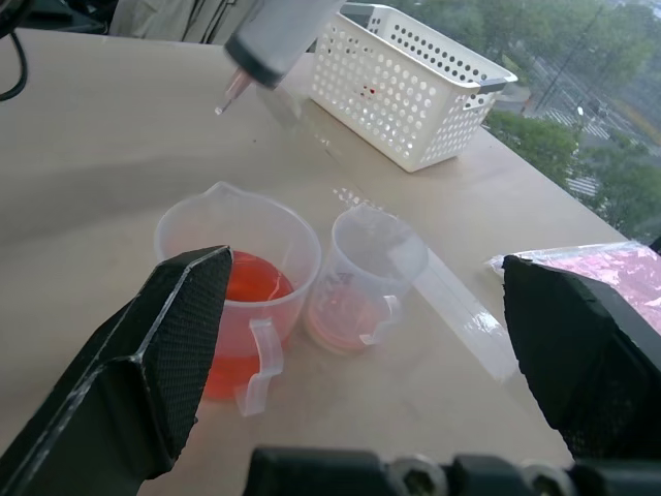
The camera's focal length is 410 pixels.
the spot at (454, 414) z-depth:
29 cm
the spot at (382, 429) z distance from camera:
27 cm
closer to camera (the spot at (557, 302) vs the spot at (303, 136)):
the spot at (557, 302)
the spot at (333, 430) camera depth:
26 cm
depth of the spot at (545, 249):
50 cm
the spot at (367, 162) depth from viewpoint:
53 cm
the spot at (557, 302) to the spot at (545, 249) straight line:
48 cm
